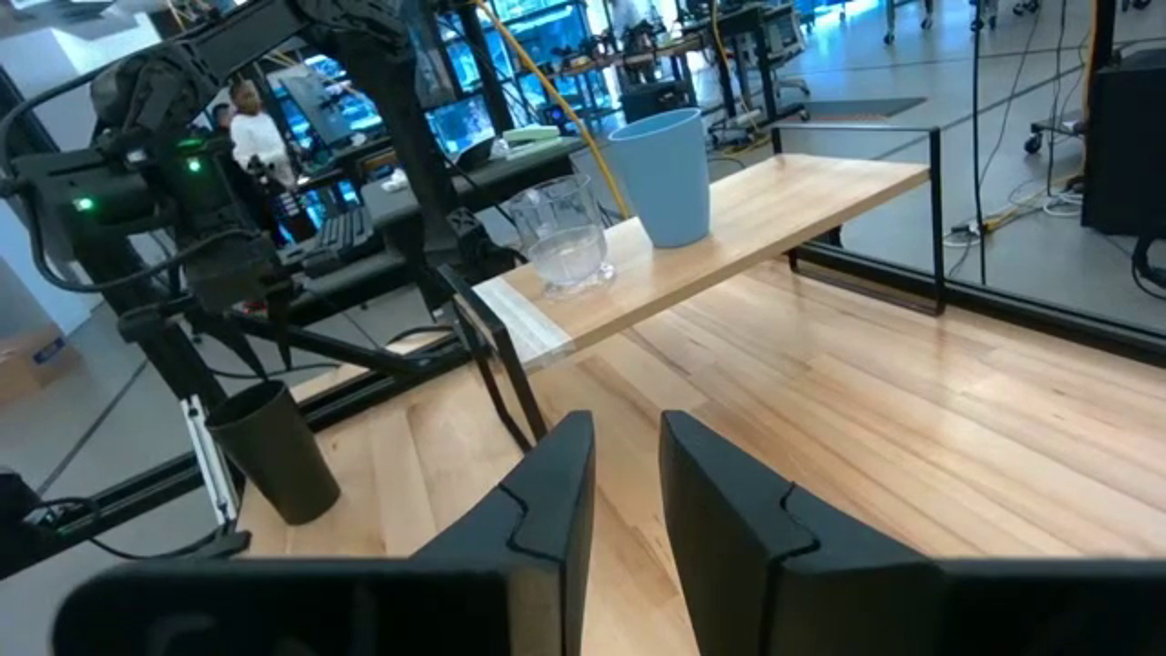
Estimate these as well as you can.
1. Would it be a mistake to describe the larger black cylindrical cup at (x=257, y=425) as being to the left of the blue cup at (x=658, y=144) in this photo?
No
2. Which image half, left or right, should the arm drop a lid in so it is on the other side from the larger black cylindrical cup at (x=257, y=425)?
Right
